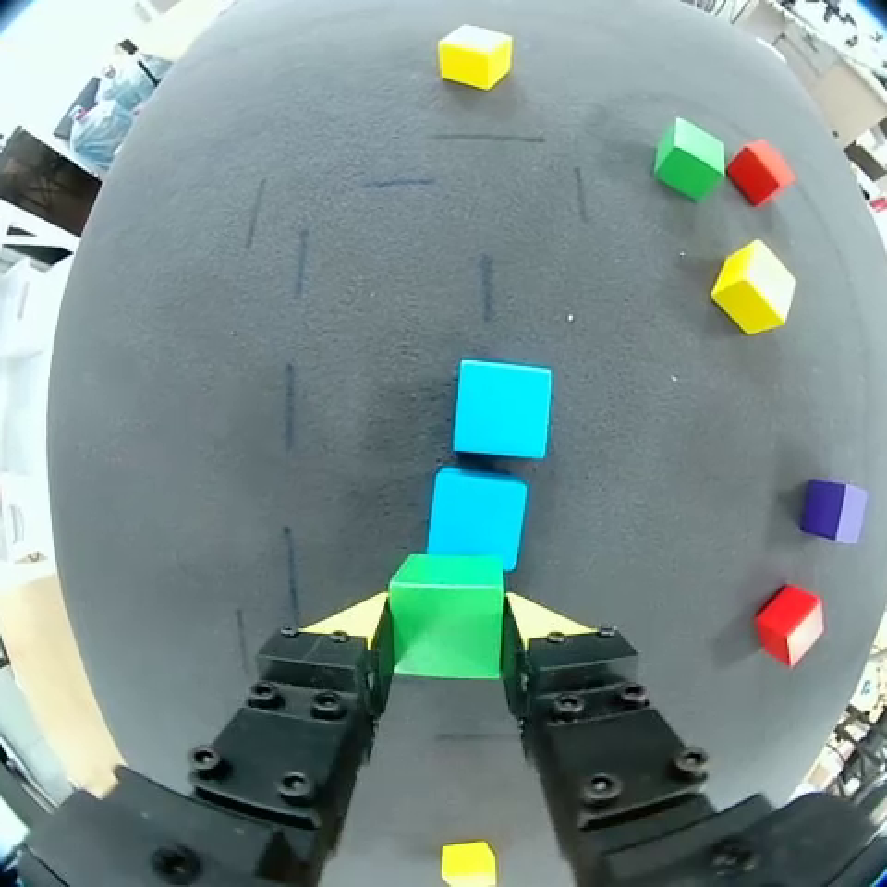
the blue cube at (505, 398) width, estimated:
3.1 centimetres
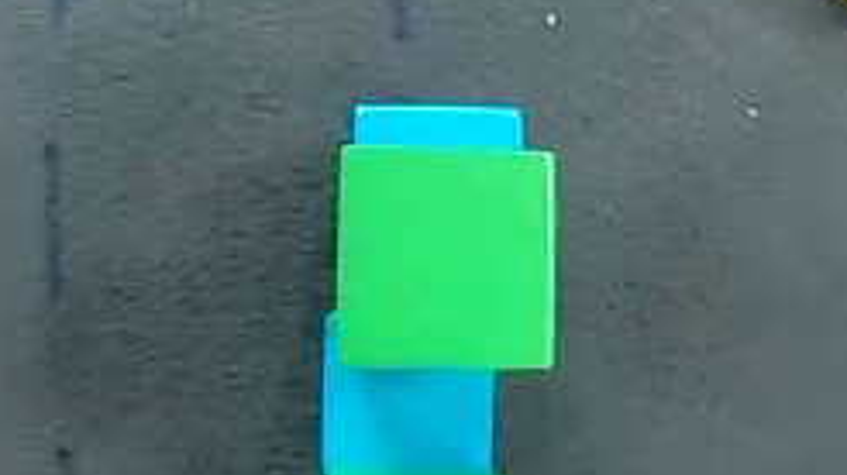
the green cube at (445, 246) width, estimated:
3.0 centimetres
